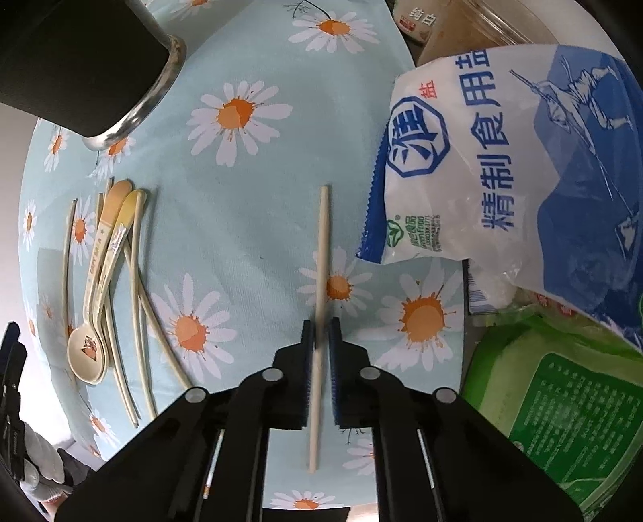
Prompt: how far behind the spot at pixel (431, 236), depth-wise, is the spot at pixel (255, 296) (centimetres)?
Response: 2.5

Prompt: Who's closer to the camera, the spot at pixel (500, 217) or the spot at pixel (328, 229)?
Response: spot at pixel (500, 217)

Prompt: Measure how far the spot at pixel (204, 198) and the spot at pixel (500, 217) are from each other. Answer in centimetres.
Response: 14.9

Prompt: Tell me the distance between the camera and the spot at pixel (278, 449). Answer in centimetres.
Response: 13.7

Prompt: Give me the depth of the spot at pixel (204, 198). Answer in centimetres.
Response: 12.4

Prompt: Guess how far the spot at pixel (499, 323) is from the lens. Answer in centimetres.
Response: 10.9

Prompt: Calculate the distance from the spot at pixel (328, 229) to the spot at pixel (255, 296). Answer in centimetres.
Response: 5.2

